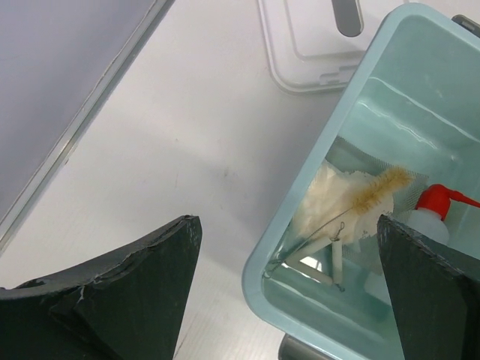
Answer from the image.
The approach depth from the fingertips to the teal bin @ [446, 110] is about twenty-two centimetres.
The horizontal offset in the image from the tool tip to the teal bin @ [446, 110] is nineteen centimetres right.
